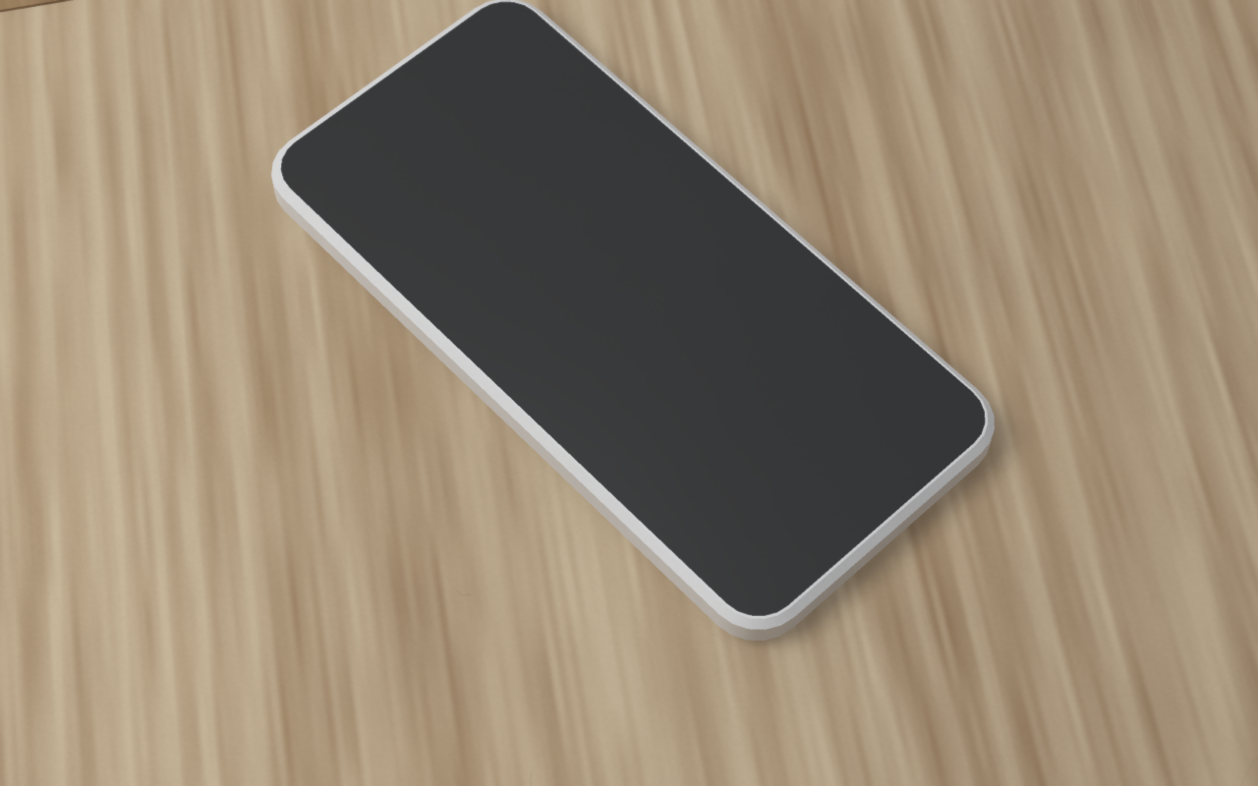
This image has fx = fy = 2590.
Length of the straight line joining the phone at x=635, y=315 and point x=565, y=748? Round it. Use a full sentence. In the real scene, the phone at x=635, y=315 and point x=565, y=748 are separated by 9 centimetres, point to point.
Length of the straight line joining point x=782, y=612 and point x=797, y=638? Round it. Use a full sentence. In the real scene, point x=782, y=612 and point x=797, y=638 are separated by 1 centimetre, point to point.
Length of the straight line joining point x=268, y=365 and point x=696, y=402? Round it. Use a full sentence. In the real scene, point x=268, y=365 and point x=696, y=402 are separated by 9 centimetres, point to point.
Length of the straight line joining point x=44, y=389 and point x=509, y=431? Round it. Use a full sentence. In the real scene, point x=44, y=389 and point x=509, y=431 are separated by 9 centimetres, point to point.
